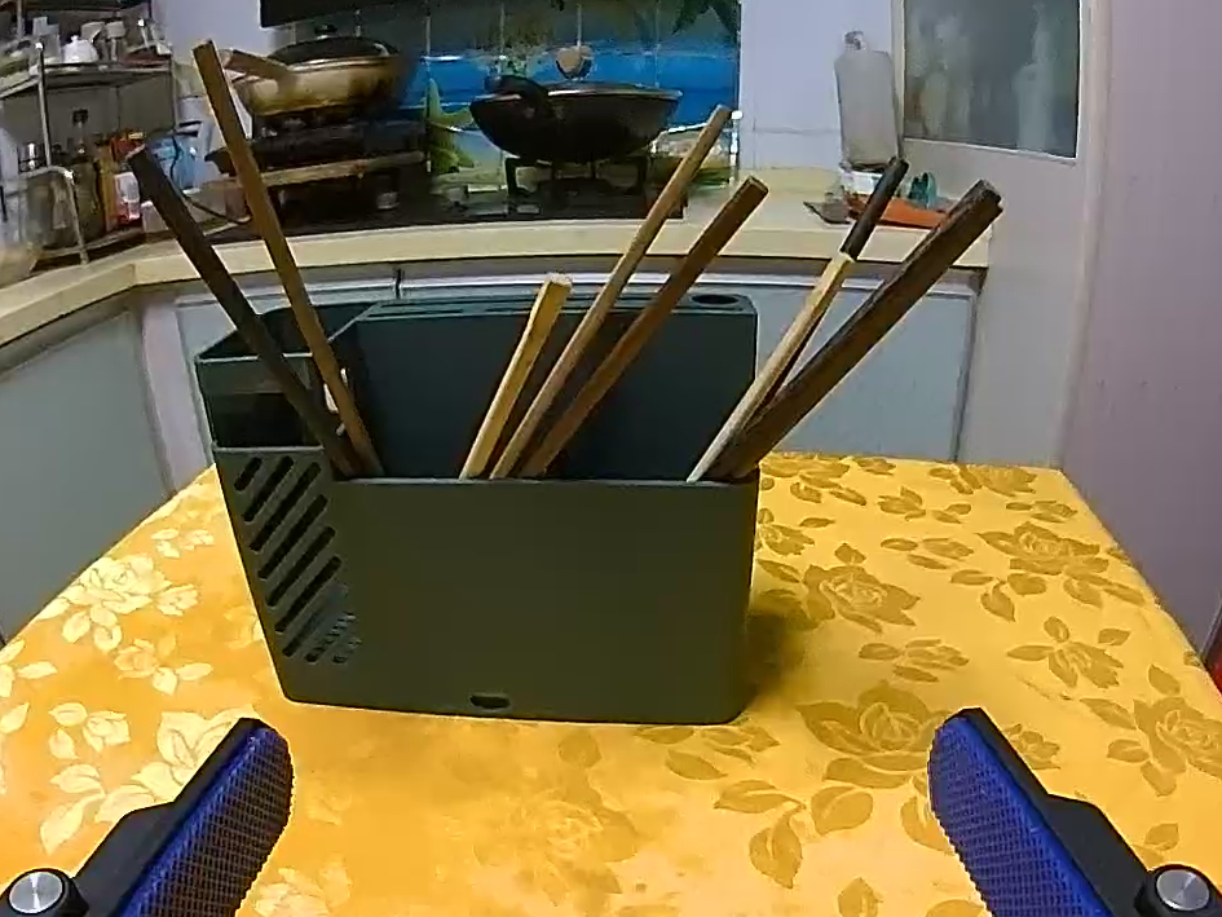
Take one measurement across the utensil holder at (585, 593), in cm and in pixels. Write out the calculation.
Actual size ≈ 17.4 cm
Edges: (475, 297), (478, 716)
Size in pixels = √((478 - 475)² + (716 - 297)²) = 419 px
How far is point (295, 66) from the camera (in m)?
1.007
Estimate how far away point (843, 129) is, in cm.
126.8
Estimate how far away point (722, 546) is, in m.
0.283
